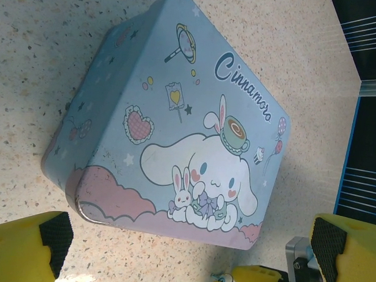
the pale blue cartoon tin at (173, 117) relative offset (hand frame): left: 0.9 cm, up: 2.0 cm and forward: 5.8 cm
